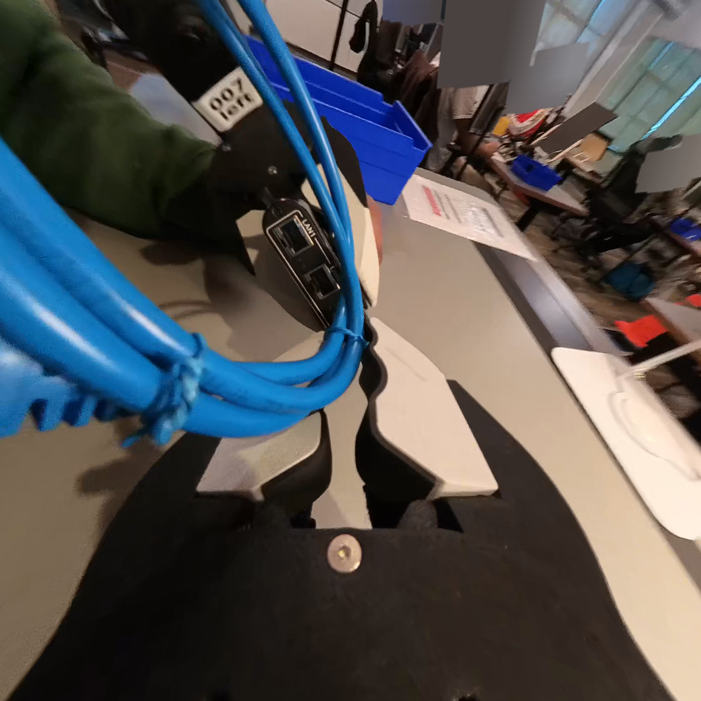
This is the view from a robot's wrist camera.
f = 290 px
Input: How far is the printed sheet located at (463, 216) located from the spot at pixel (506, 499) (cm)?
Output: That's roughly 65 cm.
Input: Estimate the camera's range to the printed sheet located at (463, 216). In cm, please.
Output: About 60 cm.
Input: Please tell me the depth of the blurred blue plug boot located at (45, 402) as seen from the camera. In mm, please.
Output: Depth: 41 mm.
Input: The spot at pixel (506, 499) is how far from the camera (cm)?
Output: 6 cm from the camera.
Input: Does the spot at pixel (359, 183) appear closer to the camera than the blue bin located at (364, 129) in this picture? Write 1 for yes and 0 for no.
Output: 1
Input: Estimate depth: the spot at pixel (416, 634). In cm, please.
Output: 4 cm.
